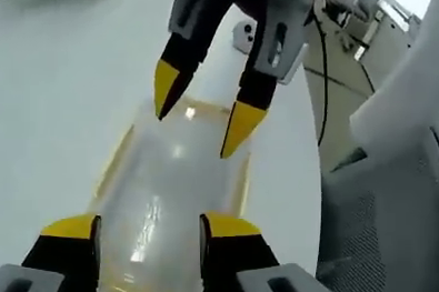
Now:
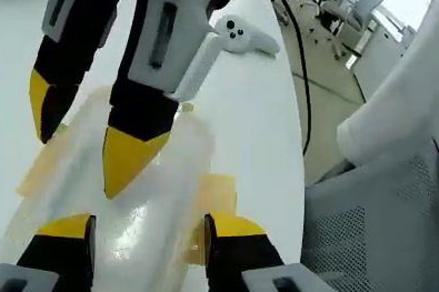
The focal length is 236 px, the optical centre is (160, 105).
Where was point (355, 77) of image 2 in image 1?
[363, 68]
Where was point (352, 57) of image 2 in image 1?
[360, 48]
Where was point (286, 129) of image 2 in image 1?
[303, 125]
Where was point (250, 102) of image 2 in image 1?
hidden
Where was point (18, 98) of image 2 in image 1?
[57, 106]
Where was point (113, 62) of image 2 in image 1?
[145, 69]
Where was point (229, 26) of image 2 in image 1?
[247, 30]
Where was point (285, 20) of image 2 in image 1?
hidden
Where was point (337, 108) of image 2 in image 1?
[347, 100]
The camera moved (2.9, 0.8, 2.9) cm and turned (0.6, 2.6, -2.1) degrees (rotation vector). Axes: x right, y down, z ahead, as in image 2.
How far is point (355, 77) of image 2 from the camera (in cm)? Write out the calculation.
Match in image 1: (363, 68)
Lens distortion: too large to triangulate
Estimated depth ≈ 205.5 cm
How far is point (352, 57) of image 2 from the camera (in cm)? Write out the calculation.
Match in image 1: (360, 48)
Lens distortion: too large to triangulate
Estimated depth ≈ 230.5 cm
